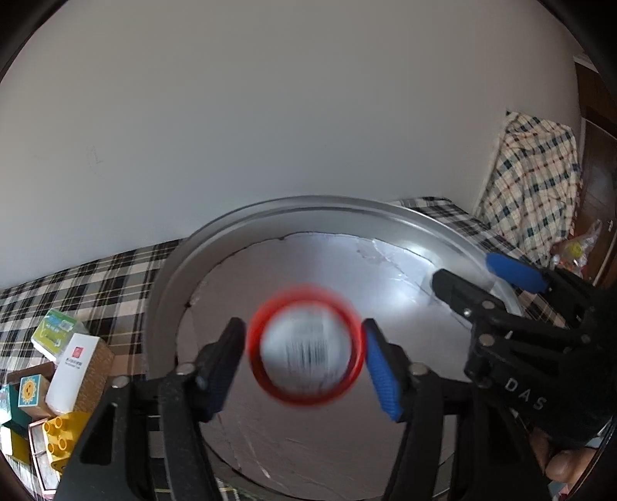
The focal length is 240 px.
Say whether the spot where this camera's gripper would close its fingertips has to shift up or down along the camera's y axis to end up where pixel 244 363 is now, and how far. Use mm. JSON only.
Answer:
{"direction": "down", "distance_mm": 36}

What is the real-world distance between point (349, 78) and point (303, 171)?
16.0 centimetres

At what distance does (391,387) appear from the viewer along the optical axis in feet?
0.227

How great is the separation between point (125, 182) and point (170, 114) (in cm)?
10.4

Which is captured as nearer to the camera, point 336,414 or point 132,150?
point 336,414

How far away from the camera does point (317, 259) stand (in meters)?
0.250

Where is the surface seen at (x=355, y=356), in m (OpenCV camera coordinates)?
(0.023, 0.040, 0.095)

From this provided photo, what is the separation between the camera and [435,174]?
1.344ft

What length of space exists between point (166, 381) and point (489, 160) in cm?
75.7

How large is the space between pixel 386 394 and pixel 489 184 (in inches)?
27.73

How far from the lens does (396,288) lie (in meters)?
0.218

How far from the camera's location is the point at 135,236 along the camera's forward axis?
0.272 metres

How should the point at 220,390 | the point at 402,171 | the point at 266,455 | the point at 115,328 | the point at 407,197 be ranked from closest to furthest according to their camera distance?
the point at 220,390, the point at 266,455, the point at 115,328, the point at 402,171, the point at 407,197

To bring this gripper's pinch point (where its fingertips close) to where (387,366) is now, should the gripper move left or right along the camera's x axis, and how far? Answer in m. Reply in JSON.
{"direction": "right", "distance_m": 0.032}

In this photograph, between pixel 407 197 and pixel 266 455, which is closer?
pixel 266 455

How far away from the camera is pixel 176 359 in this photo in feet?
0.455

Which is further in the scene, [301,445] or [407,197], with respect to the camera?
[407,197]

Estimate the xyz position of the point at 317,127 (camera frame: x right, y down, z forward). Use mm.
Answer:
(22, -187, 286)

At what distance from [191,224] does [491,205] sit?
2.348 feet

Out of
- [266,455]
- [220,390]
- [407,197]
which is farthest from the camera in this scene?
[407,197]

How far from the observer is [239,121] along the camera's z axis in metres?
0.248

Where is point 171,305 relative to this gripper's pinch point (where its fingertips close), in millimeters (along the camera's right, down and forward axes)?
(-93, -5, 20)

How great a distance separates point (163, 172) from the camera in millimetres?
246

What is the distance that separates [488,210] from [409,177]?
340 mm

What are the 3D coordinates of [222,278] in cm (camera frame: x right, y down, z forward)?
(-7.3, 1.3, 21.0)

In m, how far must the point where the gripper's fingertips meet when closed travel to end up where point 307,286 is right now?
0.092

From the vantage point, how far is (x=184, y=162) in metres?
0.251
